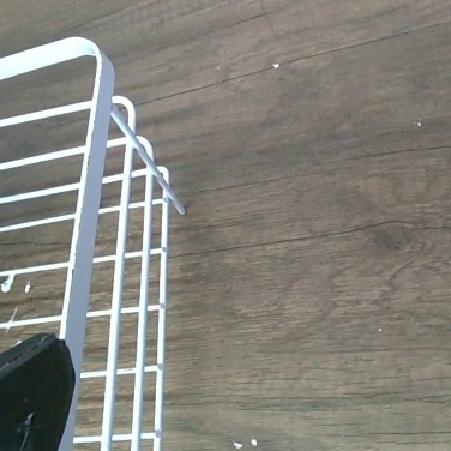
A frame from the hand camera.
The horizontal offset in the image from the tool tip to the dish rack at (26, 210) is 18.0 centimetres left.
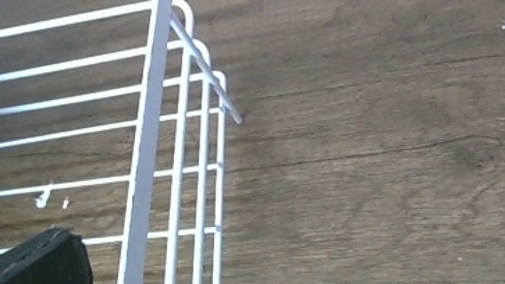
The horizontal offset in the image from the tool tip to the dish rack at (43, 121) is 18.6 centimetres left.
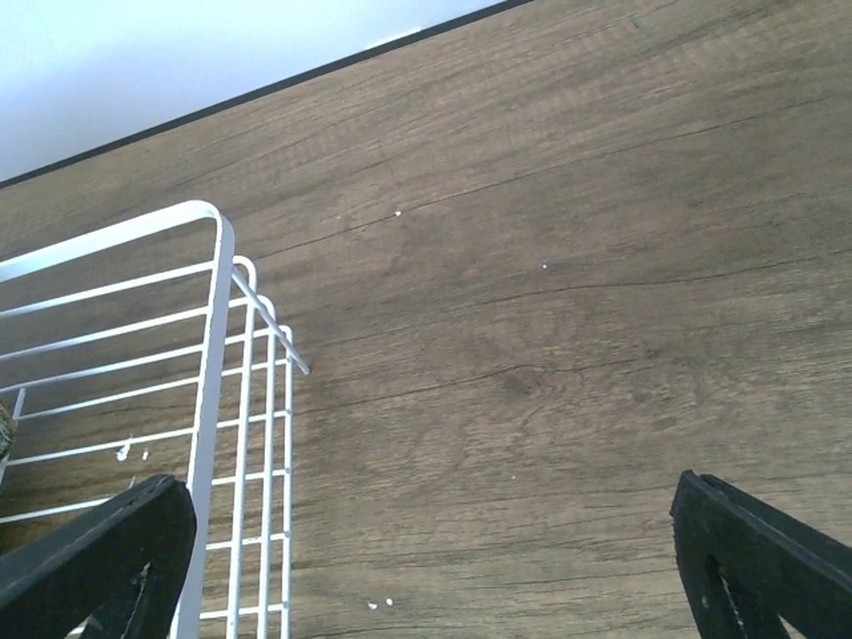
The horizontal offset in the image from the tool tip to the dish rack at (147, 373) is 18.7 centimetres left.
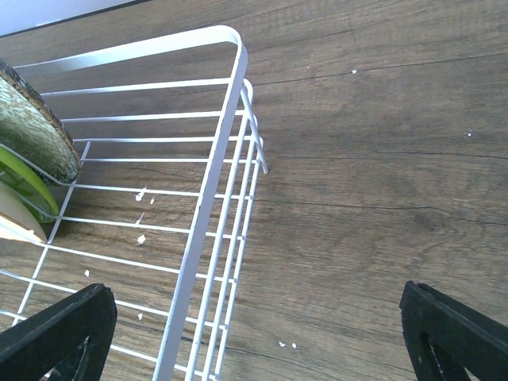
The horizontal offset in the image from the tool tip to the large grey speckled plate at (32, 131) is 18.7 centimetres left.
